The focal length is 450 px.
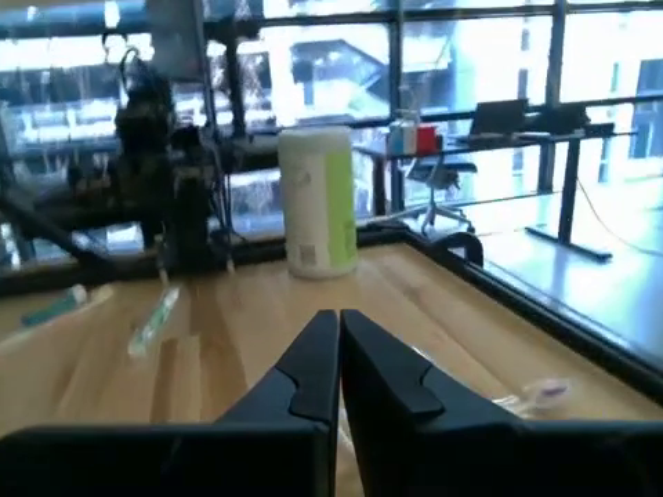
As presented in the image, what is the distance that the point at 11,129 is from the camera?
10.422ft

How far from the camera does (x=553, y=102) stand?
4294 millimetres

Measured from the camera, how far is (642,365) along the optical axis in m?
0.400

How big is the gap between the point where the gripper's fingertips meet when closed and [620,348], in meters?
0.413

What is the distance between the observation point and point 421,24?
3.813 m

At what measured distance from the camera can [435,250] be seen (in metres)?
0.722

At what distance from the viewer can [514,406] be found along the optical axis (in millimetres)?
373

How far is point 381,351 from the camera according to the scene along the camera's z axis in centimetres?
8.1

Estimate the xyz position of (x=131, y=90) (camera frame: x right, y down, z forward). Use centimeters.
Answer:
(-26.7, -21.1, 57.7)

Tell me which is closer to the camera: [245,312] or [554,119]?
[245,312]

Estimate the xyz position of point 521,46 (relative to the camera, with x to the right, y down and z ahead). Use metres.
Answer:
(1.689, -1.809, 4.078)

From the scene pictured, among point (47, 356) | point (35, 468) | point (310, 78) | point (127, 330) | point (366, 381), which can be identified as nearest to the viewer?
point (35, 468)

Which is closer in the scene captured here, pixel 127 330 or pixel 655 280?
pixel 127 330

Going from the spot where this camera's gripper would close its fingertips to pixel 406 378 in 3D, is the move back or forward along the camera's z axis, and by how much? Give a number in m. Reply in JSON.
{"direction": "back", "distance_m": 0.040}

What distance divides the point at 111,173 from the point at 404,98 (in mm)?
3735

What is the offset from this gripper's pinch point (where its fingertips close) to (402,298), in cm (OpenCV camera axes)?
(8.8, 4.7, 48.0)

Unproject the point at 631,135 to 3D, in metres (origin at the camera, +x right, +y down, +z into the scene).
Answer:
(2.972, -1.118, 4.595)

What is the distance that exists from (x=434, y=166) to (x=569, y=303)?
143.9cm

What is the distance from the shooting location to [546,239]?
3453mm

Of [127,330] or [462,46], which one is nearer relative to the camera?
[127,330]

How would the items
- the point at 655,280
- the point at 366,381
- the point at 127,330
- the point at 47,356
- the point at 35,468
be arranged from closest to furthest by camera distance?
the point at 35,468
the point at 366,381
the point at 47,356
the point at 127,330
the point at 655,280

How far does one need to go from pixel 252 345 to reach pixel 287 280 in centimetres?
18.6

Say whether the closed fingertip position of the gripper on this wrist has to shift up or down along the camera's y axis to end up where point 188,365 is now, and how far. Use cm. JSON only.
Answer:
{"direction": "down", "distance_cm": 10.5}

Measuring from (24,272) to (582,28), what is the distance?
491.2 cm

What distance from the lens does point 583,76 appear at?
4.315 m

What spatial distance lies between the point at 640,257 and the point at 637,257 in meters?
0.016

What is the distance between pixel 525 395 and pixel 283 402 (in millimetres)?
381
